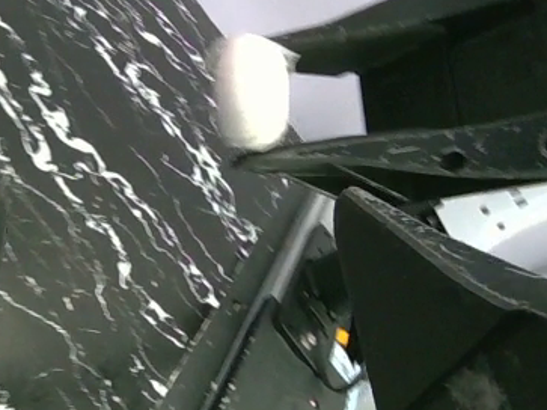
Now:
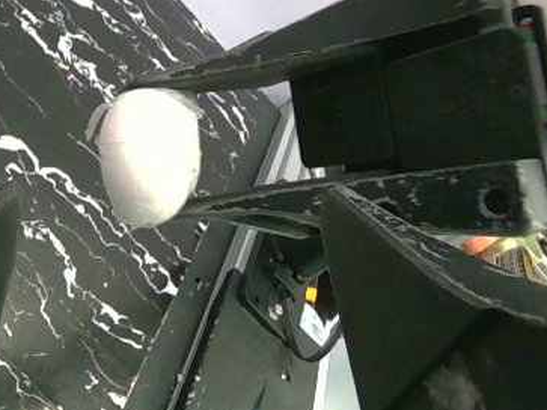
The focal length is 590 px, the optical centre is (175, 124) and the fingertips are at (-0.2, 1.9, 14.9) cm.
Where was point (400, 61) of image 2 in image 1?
[463, 44]
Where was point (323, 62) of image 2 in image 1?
[395, 45]
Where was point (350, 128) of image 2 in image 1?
[415, 108]
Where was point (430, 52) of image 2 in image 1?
[492, 32]
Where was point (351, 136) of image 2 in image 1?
[417, 114]
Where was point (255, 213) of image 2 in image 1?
[334, 161]
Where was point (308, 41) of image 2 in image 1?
[386, 17]
